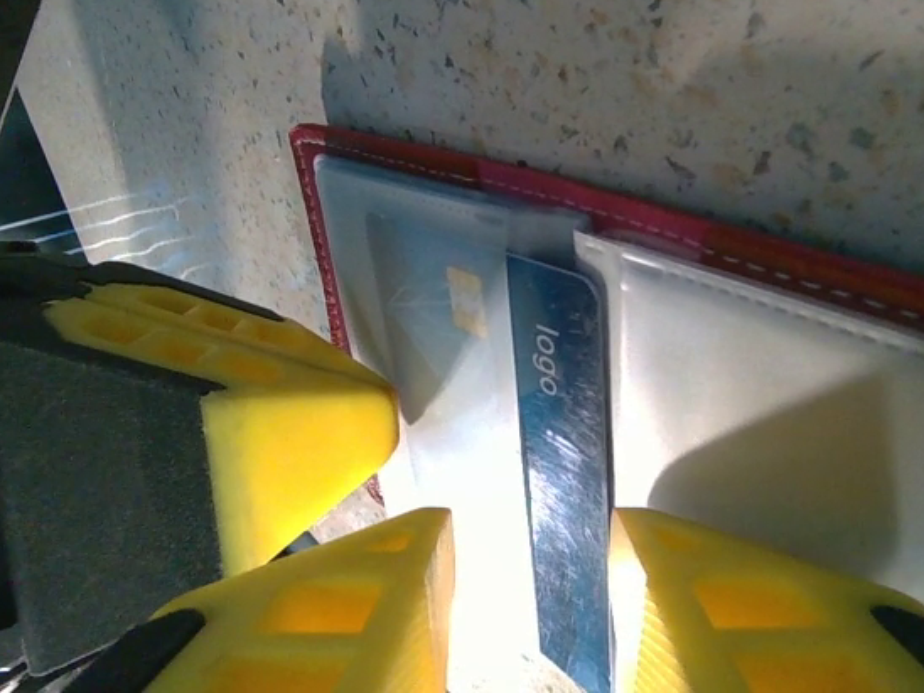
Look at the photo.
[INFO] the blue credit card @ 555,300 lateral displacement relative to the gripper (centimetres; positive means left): -0.3
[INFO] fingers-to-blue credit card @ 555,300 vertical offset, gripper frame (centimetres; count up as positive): 3.1
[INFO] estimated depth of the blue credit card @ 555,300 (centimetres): 9.2
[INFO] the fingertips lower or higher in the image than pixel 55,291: lower
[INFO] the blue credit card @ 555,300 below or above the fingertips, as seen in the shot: above
